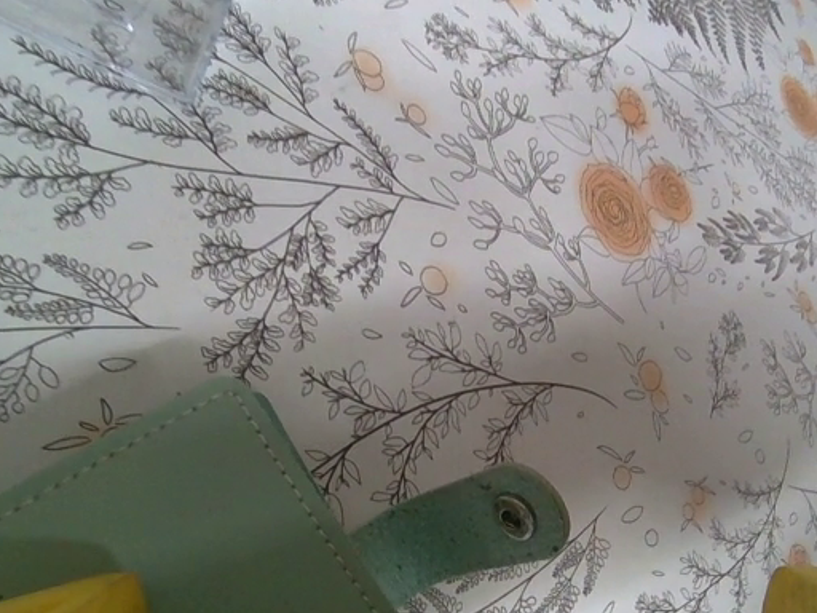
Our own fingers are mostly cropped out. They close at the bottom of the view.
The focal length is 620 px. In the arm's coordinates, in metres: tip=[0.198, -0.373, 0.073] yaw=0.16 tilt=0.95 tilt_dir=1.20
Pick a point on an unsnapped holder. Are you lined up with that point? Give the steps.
Unsnapped holder: at (228, 529)
Where the gripper would land if it went straight down: (372, 596)
Gap right in the picture: about -0.027 m
Gap up in the picture: about 0.011 m
Picture right, in the arm's axes = (cos(yaw), sin(yaw)) = (cos(0.16), sin(0.16)) = (0.987, 0.159)
Picture up, in the arm's axes = (-sin(yaw), cos(yaw)) = (-0.159, 0.987)
Move = gap right * picture right + gap up * picture up = -0.027 * (0.987, 0.159) + 0.011 * (-0.159, 0.987) = (-0.028, 0.007) m
Target = tip + move = (0.198, -0.373) + (-0.028, 0.007) = (0.170, -0.366) m
Distance to move = sqrt((-0.028)^2 + 0.007^2) = 0.029 m
Lined up (within 0.02 m)? 0.029 >= 0.02, so no
